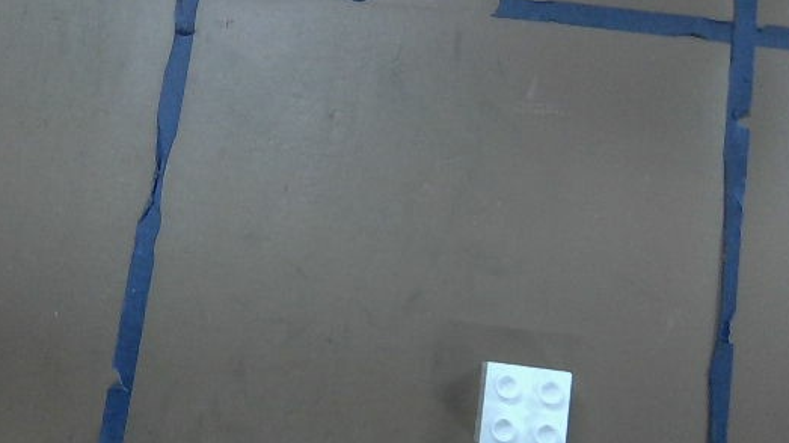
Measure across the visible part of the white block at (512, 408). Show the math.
Physical size ≈ 3.3 cm
Edges: (480, 404), (568, 415)
Size in the image = sqrt((568 - 480)^2 + (415 - 404)^2) = 89 px
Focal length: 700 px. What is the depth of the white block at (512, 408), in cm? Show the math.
Depth = focal length * physical size / size in the image = 700 * 3.3 / 89 = 26.0 cm
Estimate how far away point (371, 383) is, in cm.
28.3
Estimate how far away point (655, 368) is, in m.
0.279
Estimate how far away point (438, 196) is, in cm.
29.1
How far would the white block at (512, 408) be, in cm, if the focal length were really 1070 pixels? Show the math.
Depth = focal length * physical size / size in the image = 1070 * 3.3 / 89 = 39.7 cm
